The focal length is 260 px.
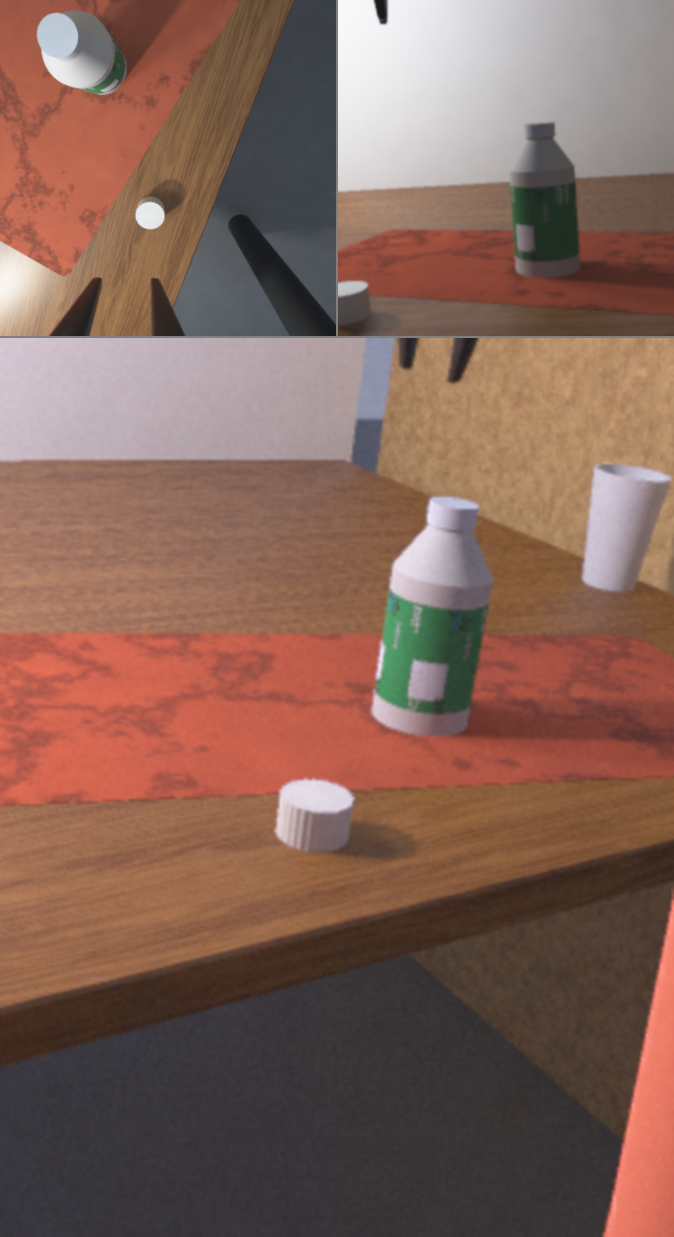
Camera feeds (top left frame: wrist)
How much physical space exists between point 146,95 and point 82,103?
3.26 inches

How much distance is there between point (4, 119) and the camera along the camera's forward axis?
0.332 metres

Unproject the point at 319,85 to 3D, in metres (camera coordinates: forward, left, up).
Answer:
(0.967, -0.522, 0.288)

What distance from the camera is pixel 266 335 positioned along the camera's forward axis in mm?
1175

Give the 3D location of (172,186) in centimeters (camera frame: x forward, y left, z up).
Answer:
(35.7, -0.4, -2.5)

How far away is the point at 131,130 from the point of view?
340 millimetres

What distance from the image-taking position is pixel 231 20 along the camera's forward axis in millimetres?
317

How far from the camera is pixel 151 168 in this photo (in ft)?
1.152

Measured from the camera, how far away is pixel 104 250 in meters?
0.374

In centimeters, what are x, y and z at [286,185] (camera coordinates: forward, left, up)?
(103.9, -44.4, -6.8)

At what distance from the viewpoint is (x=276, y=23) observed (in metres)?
0.320

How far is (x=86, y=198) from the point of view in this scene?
35.7cm

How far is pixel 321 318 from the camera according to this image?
1.749 ft

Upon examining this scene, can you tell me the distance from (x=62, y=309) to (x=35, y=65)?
353 mm
